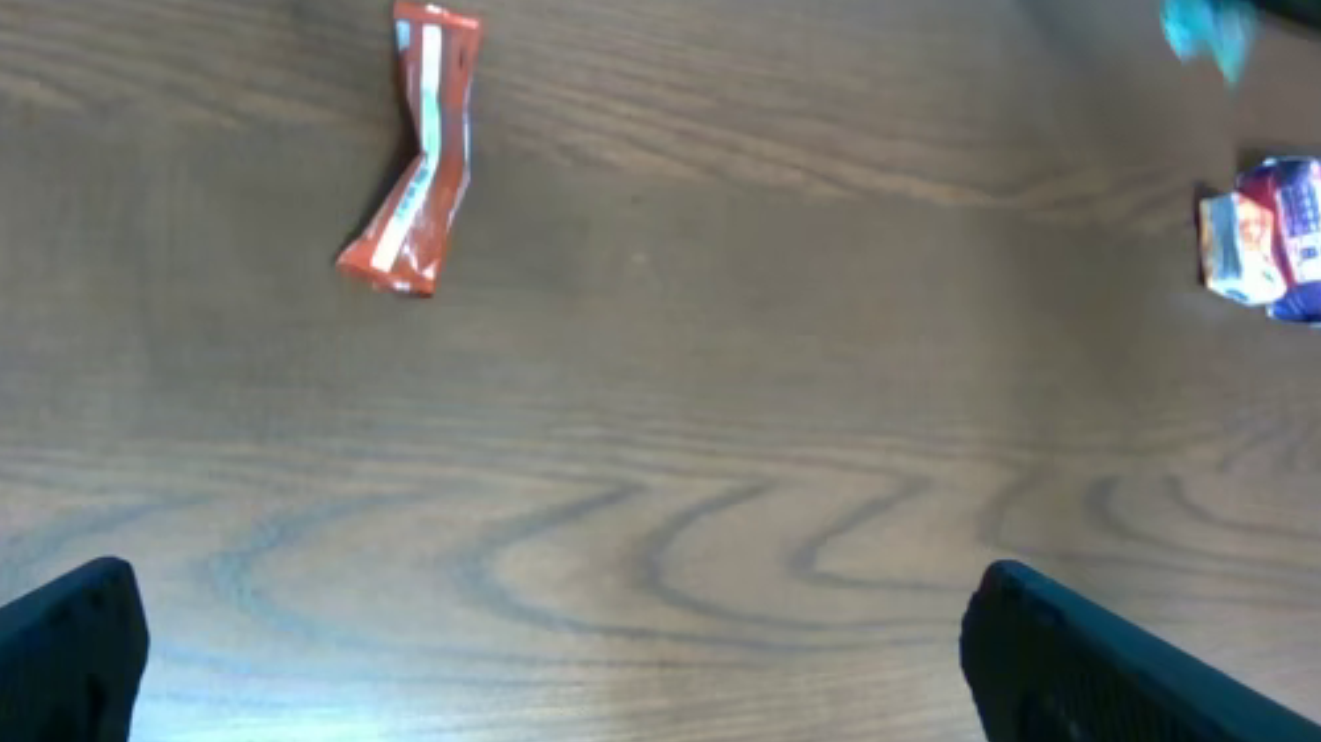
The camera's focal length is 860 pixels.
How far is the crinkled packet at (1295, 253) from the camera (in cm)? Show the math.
Actual size ≈ 12.1 cm
Endpoints: (1295, 159), (1295, 320)
Size in the image = 320 - 159 = 161 px
Distance from the camera = focal length · actual size / size in the image = 860 · 12.1 / 161 = 64.6 cm
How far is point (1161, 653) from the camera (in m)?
0.070
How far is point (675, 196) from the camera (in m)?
0.512
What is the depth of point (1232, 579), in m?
0.589
